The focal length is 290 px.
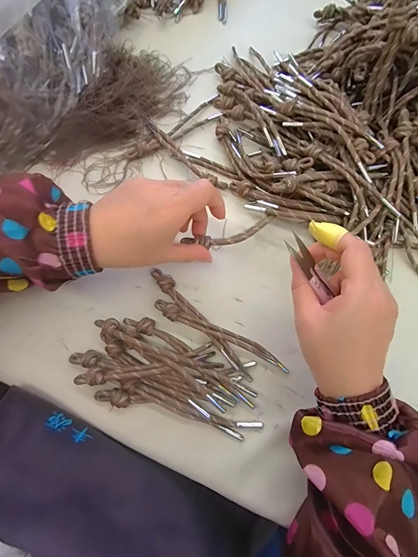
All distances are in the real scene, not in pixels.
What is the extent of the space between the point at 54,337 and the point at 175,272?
13.7 cm

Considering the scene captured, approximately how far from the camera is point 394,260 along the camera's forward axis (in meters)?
0.326

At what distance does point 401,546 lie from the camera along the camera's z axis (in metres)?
0.193

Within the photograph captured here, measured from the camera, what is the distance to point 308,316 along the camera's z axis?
22.2 cm

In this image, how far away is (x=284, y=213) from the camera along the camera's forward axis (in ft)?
1.013

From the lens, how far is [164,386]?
27.3cm

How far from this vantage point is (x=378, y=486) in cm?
19.5

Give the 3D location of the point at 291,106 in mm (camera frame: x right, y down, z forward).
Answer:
(92, -194, 332)

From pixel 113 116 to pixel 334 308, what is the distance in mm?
322

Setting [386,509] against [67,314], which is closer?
[386,509]

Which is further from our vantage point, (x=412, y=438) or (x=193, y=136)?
(x=193, y=136)

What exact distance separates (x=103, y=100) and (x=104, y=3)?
143mm

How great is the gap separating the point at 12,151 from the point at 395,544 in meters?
0.483

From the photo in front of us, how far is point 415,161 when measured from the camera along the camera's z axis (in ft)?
1.098

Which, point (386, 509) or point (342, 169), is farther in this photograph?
point (342, 169)

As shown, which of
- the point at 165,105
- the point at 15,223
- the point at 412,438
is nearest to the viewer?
the point at 412,438

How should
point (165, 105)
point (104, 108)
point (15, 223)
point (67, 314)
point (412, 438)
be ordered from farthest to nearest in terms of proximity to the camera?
point (165, 105) > point (104, 108) > point (67, 314) > point (15, 223) > point (412, 438)

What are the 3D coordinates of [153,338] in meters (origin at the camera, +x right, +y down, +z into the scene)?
(-0.056, 0.060, 0.294)

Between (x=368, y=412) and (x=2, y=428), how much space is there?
0.267 m

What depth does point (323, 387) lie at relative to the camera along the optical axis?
0.704 ft

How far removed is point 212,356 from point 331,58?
1.296 ft

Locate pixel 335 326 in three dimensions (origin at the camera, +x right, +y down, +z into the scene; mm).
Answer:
(90, 34, 208)

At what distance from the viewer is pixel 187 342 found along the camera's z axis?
11.64 inches
